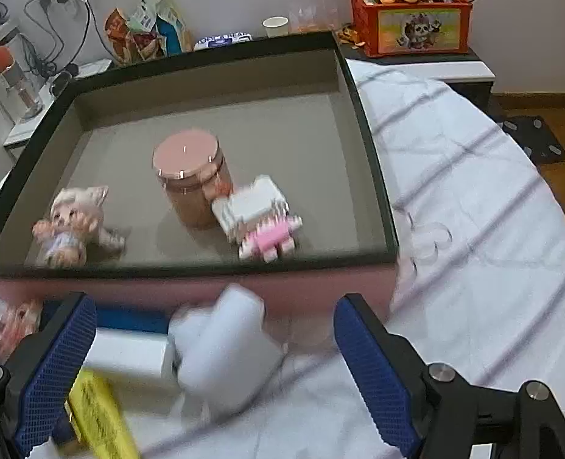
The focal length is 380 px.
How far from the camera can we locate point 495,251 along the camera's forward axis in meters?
0.220

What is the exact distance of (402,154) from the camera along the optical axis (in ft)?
0.924

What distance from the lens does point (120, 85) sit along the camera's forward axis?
0.336 metres

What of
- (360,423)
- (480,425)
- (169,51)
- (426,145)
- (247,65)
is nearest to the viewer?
(480,425)

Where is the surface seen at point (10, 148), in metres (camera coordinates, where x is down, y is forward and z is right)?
(-0.249, 0.936, -0.848)

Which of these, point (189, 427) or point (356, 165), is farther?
point (356, 165)

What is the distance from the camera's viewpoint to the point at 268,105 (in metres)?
0.339

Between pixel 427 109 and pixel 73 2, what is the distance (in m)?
1.185

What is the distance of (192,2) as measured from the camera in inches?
39.24

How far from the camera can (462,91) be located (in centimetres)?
90.5

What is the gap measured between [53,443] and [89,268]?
11.9cm

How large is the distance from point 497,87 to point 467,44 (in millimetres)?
487

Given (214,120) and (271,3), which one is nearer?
(214,120)

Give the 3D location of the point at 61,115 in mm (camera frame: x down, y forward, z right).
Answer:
(-114, 319, -221)

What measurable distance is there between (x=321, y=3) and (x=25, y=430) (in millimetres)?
1138

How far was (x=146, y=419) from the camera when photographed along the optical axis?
0.607 feet

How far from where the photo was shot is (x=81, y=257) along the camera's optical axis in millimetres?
227

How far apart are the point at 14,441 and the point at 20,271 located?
17.6cm

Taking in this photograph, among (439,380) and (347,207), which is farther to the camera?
(347,207)

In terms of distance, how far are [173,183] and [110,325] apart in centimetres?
9.7

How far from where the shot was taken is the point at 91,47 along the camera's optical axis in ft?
3.501

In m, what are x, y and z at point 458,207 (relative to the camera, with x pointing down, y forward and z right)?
(-0.013, 0.245, 0.126)

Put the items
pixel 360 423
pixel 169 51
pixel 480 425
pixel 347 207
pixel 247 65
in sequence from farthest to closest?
pixel 169 51
pixel 247 65
pixel 347 207
pixel 360 423
pixel 480 425
